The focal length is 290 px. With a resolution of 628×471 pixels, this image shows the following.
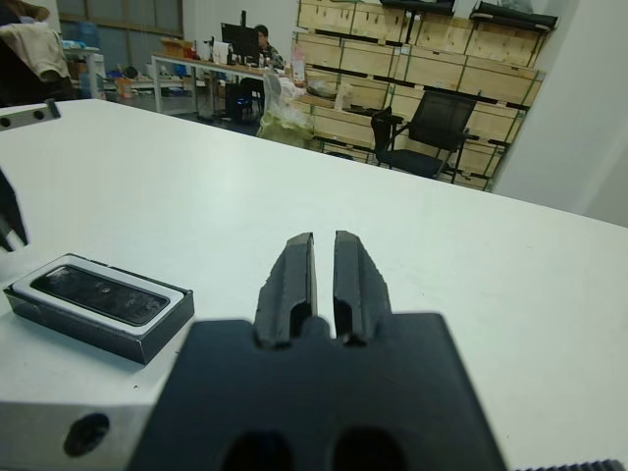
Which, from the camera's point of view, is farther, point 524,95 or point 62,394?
point 524,95

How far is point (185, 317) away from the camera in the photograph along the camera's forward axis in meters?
0.20

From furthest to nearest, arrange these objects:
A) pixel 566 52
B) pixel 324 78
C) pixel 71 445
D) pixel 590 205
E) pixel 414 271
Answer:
1. pixel 324 78
2. pixel 590 205
3. pixel 566 52
4. pixel 414 271
5. pixel 71 445

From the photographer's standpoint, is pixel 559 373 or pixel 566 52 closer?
pixel 559 373

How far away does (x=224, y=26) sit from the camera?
3348mm

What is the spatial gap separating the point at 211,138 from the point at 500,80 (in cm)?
249.8

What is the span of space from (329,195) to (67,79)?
6.526 feet

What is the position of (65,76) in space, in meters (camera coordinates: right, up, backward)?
(-1.400, 0.949, -1.521)

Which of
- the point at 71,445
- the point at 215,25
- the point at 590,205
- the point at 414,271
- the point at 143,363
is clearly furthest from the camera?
the point at 215,25

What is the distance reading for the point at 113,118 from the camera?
25.24 inches

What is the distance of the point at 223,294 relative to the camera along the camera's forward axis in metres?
0.24

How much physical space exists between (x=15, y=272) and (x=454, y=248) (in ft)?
1.42

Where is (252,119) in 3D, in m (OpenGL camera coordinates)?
(-0.895, 1.654, -3.633)

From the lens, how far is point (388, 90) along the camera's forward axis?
8.473ft

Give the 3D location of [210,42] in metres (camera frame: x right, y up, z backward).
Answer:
(-1.270, 2.331, -3.222)

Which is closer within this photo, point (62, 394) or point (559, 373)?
point (62, 394)

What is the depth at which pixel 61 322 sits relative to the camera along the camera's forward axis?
0.582 ft

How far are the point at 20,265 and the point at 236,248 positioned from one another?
0.561 ft

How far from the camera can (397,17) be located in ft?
7.97

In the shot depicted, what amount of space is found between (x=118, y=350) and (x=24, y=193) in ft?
0.94

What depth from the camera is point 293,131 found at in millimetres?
2442

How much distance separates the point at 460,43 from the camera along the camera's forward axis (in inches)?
95.86

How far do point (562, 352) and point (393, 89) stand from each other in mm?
2726
